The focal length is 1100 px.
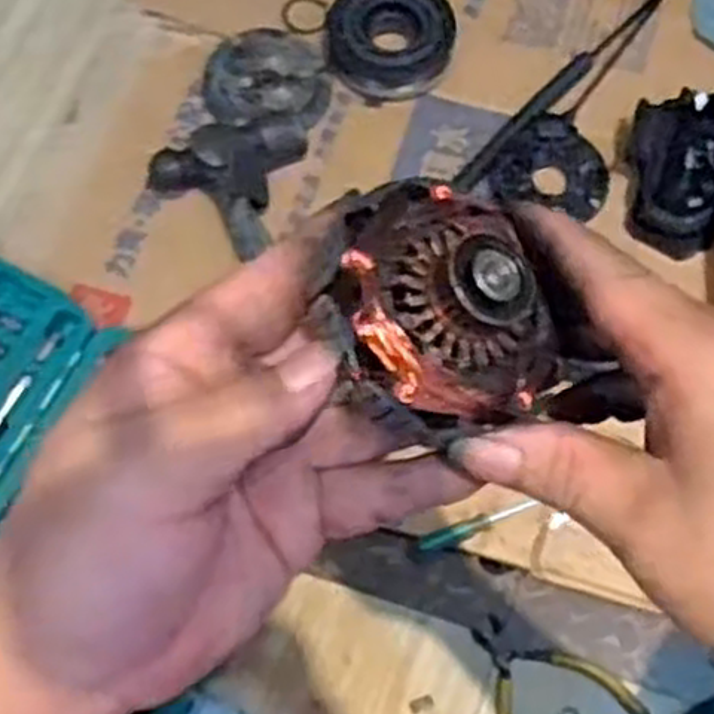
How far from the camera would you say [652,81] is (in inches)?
36.42

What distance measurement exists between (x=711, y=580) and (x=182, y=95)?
0.787 m

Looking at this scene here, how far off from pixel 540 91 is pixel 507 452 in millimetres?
681

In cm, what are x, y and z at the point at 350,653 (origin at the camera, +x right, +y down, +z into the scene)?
(-0.3, 20.6, 76.5)

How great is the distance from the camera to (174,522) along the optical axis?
26.7cm

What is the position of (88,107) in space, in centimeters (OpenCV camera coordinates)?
(-22.1, -20.8, 95.4)

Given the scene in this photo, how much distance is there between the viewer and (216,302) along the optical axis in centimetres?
29.9

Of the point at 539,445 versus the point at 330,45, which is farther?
the point at 330,45

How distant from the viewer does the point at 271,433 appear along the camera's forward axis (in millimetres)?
278

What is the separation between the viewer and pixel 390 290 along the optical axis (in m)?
0.300

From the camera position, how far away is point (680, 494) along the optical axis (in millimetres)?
267

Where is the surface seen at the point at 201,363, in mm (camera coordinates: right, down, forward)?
(-40, 2, 296)

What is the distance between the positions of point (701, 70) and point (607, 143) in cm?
12.0

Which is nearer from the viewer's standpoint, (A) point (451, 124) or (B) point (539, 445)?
(B) point (539, 445)

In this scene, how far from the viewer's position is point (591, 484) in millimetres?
285

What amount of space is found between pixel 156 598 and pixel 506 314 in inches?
4.57

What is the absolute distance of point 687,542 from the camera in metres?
0.265

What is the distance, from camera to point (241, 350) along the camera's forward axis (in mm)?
305

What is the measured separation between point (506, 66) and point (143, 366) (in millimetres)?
721

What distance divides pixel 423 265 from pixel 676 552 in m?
0.103
